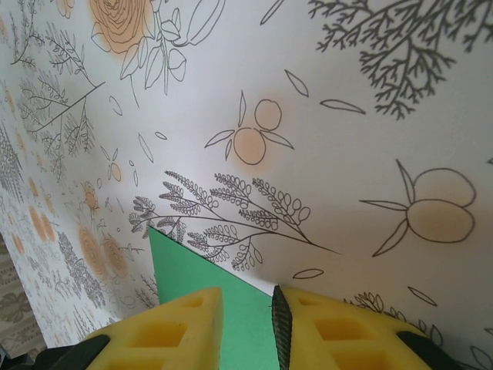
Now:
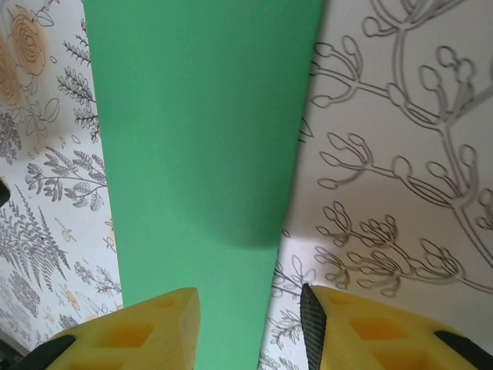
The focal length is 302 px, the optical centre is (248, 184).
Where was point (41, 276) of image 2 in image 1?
out of view
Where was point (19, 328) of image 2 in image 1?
out of view
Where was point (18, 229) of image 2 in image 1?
hidden
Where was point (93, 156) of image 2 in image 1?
hidden
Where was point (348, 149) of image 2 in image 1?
moved
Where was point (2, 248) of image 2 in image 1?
hidden
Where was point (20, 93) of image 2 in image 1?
[106, 277]
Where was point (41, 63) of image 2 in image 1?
[123, 273]
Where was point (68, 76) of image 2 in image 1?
[143, 294]
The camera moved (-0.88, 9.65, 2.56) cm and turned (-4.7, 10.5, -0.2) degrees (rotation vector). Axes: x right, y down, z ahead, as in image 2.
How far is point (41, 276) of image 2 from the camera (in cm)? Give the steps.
Same point in image 1: out of view, so can't triangulate
Depth: about 25.5 cm
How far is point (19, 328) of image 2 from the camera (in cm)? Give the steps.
Same point in image 1: out of view, so can't triangulate
Depth: about 37.1 cm
